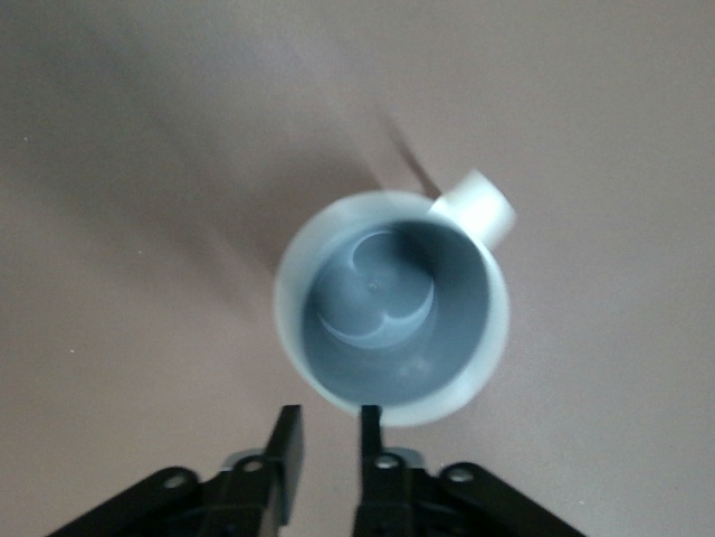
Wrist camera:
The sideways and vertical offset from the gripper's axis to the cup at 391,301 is 30 mm to the right and 30 mm up.
